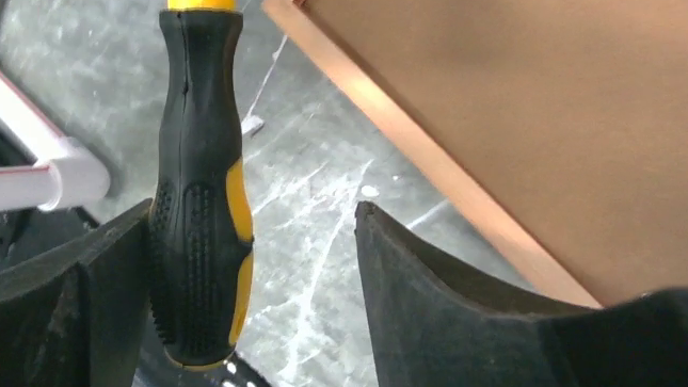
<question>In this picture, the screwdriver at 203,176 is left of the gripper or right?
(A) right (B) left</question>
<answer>(B)</answer>
